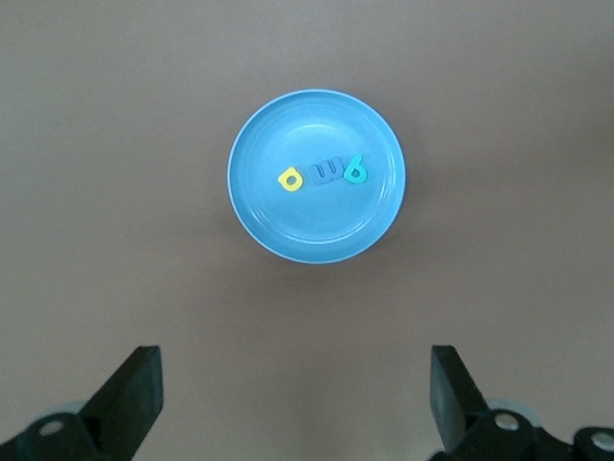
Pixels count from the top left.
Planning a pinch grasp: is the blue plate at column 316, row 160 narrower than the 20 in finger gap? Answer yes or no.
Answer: yes
